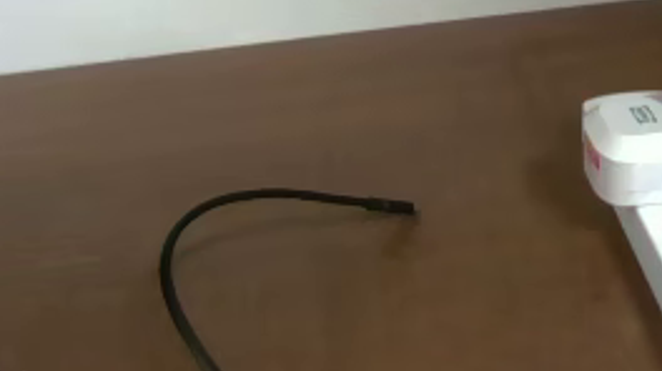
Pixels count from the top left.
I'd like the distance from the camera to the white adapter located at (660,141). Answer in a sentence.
In camera coordinates, the white adapter located at (660,141) has a depth of 34.4 centimeters.
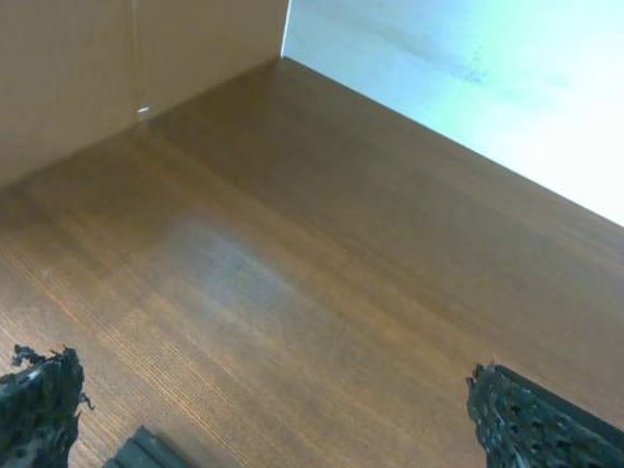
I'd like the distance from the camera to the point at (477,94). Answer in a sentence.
In camera coordinates, the point at (477,94) has a depth of 78.8 centimeters.
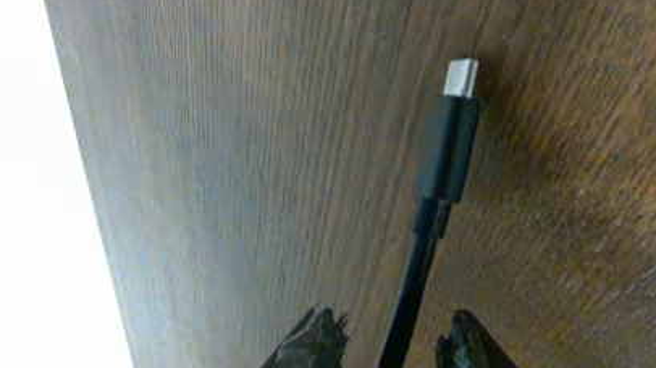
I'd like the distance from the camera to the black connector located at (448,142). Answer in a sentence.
In camera coordinates, the black connector located at (448,142) has a depth of 9.1 centimeters.
